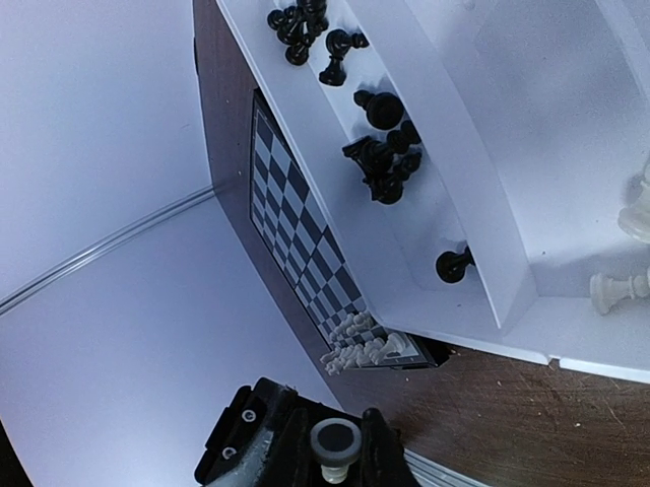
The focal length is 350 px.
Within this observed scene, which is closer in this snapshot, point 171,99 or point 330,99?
point 330,99

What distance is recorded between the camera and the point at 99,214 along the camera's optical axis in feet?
2.324

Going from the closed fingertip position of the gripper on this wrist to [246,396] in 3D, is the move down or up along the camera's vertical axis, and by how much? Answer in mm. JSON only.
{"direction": "down", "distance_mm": 32}

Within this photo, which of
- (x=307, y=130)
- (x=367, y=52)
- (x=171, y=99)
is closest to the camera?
(x=367, y=52)

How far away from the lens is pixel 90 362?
0.717 meters

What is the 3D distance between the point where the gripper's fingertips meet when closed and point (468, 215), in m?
0.090

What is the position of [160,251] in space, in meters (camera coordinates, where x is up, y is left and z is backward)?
(-0.028, 0.459, -0.860)

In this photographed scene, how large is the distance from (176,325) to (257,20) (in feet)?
2.568

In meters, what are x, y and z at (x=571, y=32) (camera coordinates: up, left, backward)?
(0.066, -0.077, -0.077)

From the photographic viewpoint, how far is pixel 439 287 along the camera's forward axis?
0.205 meters

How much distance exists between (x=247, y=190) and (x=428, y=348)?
1.335 ft

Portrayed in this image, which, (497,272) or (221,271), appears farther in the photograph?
(221,271)

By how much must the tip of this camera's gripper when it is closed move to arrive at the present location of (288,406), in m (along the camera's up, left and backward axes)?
(-0.026, 0.022, -0.062)

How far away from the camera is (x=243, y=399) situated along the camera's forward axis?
0.172 metres

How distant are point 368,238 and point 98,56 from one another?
18.91 inches

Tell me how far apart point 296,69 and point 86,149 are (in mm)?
533

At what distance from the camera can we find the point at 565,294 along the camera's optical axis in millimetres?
126

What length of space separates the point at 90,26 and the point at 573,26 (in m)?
0.525

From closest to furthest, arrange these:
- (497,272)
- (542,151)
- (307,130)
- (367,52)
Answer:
(542,151), (497,272), (367,52), (307,130)

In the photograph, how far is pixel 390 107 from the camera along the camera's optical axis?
16.0 cm

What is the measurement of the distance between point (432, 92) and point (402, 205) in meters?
0.088

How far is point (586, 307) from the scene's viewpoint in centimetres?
11.0

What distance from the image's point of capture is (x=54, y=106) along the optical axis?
391 millimetres

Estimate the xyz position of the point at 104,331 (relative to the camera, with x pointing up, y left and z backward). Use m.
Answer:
(-0.239, 0.597, -0.754)

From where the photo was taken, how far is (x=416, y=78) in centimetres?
12.3

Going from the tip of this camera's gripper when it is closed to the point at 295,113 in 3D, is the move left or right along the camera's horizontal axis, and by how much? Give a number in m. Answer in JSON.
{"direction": "left", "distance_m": 0.024}
